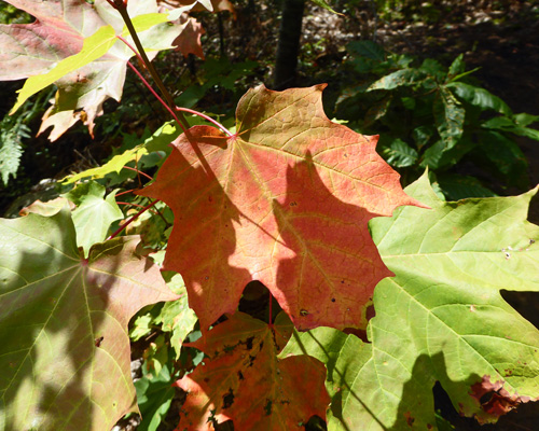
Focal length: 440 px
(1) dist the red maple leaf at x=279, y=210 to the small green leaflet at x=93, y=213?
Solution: 0.136 meters
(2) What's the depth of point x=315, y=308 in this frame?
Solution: 0.177 meters
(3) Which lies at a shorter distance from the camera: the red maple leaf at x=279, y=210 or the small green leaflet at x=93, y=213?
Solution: the red maple leaf
